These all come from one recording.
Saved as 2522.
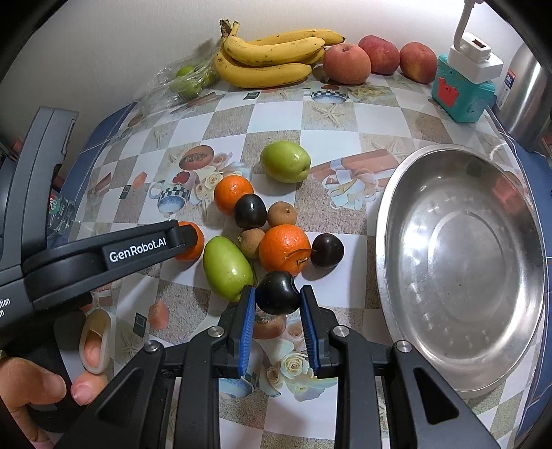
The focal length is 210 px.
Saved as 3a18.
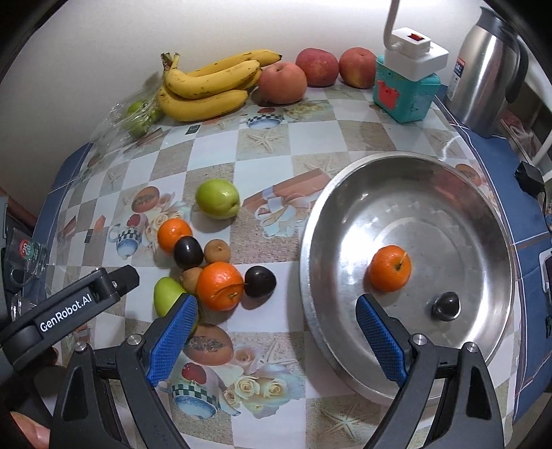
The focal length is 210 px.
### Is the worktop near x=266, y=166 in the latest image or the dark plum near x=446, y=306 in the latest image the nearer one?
Measured from the camera, the closer of the worktop near x=266, y=166 in the latest image and the dark plum near x=446, y=306 in the latest image is the dark plum.

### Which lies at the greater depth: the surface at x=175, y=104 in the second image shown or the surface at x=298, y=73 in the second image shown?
Between the surface at x=298, y=73 in the second image shown and the surface at x=175, y=104 in the second image shown, the one that lies farther from the camera is the surface at x=175, y=104 in the second image shown.

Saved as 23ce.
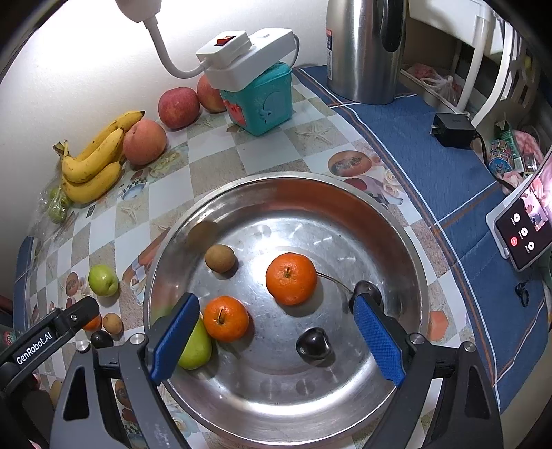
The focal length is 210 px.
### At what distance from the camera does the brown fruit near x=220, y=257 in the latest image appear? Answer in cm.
The range from the camera to the brown fruit near x=220, y=257 in the latest image is 17.6 centimeters.

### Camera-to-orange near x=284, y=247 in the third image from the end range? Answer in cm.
The orange near x=284, y=247 in the third image from the end has a depth from the camera of 14.8 centimeters.

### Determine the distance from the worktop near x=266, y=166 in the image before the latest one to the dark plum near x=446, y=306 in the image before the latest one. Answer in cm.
Measured point to point, the worktop near x=266, y=166 in the image before the latest one and the dark plum near x=446, y=306 in the image before the latest one are 23.7 centimeters apart.

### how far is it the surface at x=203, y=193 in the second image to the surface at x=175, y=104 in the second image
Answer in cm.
The surface at x=175, y=104 in the second image lies at a distance from the surface at x=203, y=193 in the second image of about 22.3 centimeters.

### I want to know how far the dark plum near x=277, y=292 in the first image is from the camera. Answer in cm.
Looking through the camera, the dark plum near x=277, y=292 in the first image is about 11.4 centimeters away.

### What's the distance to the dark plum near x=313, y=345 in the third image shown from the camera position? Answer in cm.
The dark plum near x=313, y=345 in the third image shown appears at a camera distance of 13.9 centimeters.

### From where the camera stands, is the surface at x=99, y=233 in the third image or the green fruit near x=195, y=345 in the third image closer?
Comparing how far the surface at x=99, y=233 in the third image and the green fruit near x=195, y=345 in the third image are from the camera, the nearer is the green fruit near x=195, y=345 in the third image.

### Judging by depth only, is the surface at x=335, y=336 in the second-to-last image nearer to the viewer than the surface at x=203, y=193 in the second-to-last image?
yes

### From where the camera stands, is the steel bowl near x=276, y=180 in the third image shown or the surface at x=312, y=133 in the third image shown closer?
Depth-wise, of the steel bowl near x=276, y=180 in the third image shown and the surface at x=312, y=133 in the third image shown, the nearer is the steel bowl near x=276, y=180 in the third image shown.

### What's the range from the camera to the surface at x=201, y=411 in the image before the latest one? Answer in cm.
The range from the camera to the surface at x=201, y=411 in the image before the latest one is 14.4 centimeters.

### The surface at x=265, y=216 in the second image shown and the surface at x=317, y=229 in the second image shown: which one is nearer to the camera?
The surface at x=265, y=216 in the second image shown and the surface at x=317, y=229 in the second image shown differ in depth, and the closer of them is the surface at x=317, y=229 in the second image shown.

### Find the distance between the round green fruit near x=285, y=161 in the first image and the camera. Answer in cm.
The distance from the camera to the round green fruit near x=285, y=161 in the first image is 17.6 centimeters.

